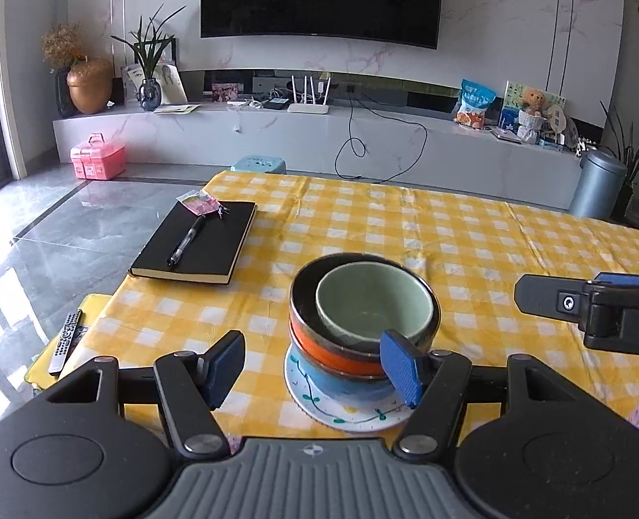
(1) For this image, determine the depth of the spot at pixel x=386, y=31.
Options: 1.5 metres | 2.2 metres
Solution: 1.5 metres
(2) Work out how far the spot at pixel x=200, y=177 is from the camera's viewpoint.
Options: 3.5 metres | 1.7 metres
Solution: 1.7 metres
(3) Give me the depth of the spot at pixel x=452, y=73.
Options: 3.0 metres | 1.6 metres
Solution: 1.6 metres
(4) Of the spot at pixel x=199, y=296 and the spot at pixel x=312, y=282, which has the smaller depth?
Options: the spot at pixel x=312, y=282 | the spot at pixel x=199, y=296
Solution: the spot at pixel x=312, y=282
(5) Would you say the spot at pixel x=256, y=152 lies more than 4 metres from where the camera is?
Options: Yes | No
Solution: No
